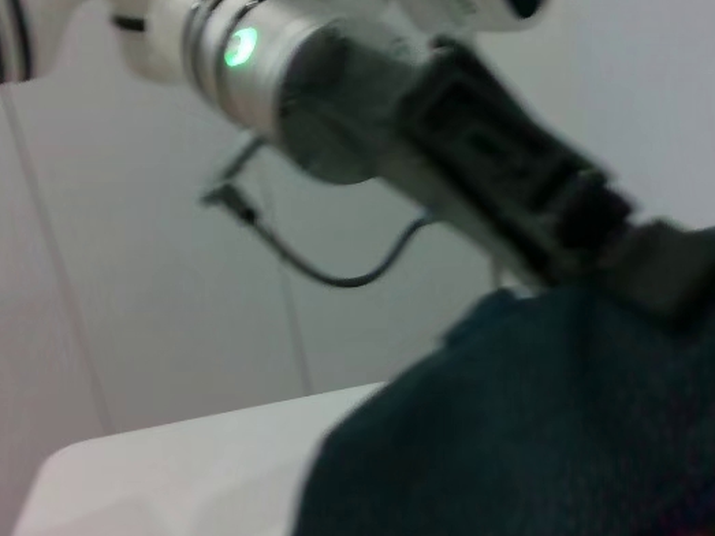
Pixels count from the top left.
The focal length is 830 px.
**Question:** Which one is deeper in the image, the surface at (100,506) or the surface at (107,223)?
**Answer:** The surface at (107,223).

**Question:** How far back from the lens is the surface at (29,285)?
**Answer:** Approximately 4.3 ft.

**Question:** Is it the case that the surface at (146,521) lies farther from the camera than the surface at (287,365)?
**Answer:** No.

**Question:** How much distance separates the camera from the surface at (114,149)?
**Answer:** Approximately 4.0 ft.

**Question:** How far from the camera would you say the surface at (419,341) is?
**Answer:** Approximately 4.5 ft.

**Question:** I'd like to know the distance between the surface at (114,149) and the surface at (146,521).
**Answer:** Approximately 2.5 ft.

